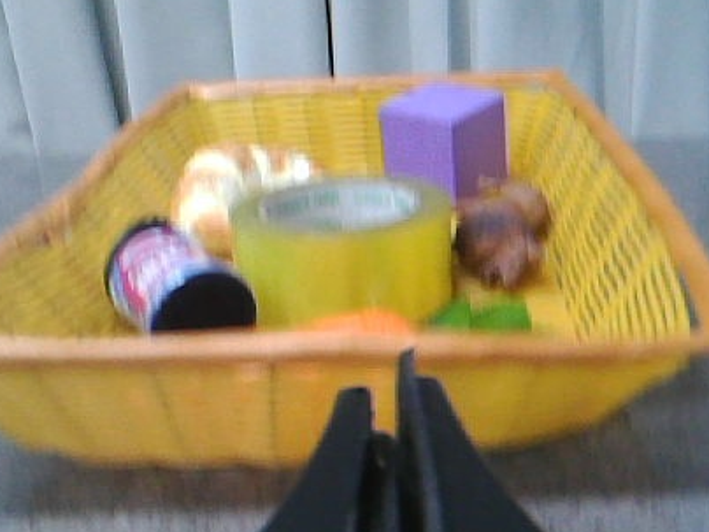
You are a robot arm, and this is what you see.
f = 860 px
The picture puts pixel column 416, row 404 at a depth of 105 millimeters.
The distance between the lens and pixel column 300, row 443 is 308 millimeters.
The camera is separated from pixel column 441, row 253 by 412 millimeters.
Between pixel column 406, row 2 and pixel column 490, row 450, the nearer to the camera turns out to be pixel column 490, row 450.
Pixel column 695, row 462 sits 313 millimeters from the camera.
